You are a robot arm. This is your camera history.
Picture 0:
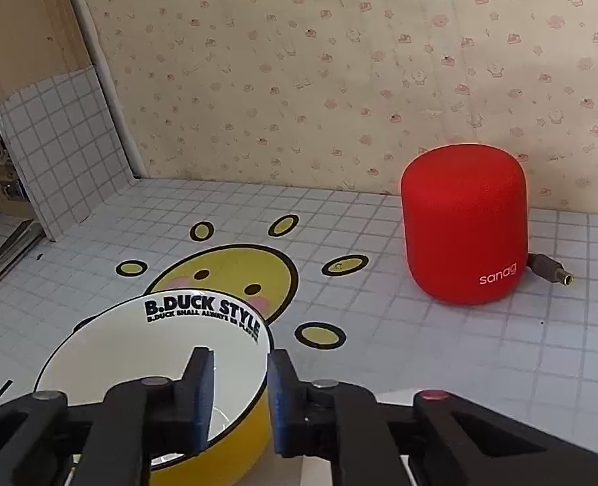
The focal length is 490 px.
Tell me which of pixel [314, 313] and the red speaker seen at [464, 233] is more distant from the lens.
Pixel [314, 313]
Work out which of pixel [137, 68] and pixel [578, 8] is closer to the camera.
Pixel [578, 8]
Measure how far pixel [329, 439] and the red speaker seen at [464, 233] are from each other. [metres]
0.200 metres
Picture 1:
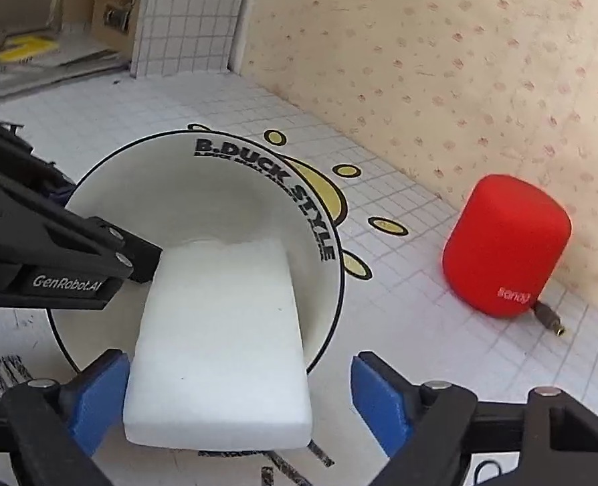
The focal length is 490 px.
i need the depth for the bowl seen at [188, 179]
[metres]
0.203 metres
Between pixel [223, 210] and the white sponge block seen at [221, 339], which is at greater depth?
Pixel [223, 210]
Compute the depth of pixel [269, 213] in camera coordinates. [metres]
0.207 metres
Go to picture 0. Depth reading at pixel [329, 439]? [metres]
0.089 metres
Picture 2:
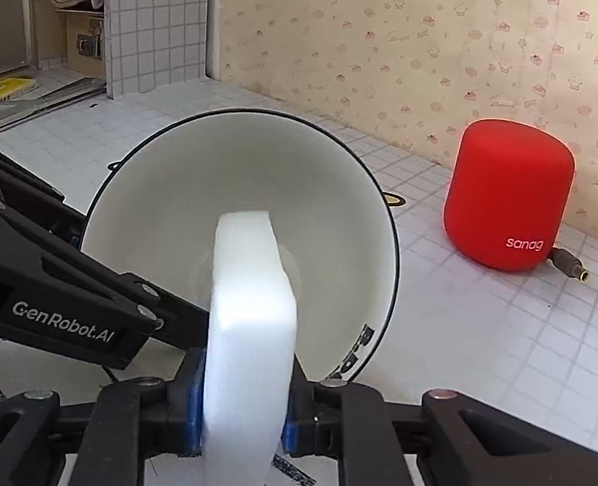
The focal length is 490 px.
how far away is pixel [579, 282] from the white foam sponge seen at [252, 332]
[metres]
0.291 metres
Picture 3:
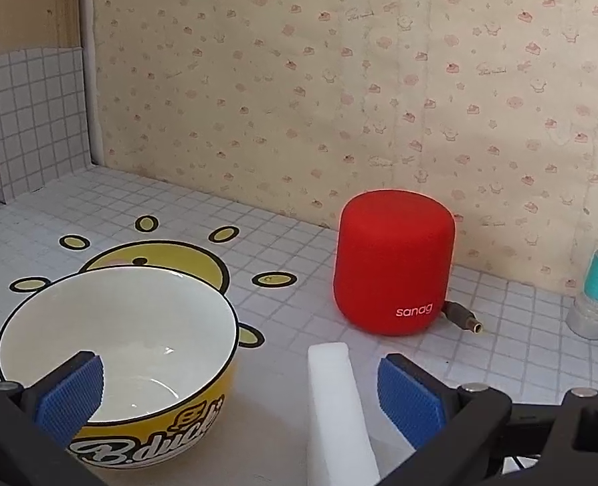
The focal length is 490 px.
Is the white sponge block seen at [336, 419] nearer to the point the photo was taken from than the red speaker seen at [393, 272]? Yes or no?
Yes
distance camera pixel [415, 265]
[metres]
0.300 metres
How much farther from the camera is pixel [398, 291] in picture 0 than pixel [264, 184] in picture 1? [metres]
0.119 metres
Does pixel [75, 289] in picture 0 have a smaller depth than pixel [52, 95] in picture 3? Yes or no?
Yes
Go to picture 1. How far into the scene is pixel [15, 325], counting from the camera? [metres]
0.209 metres
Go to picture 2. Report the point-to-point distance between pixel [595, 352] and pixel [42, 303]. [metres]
0.272 metres
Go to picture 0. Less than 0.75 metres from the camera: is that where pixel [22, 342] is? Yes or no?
Yes
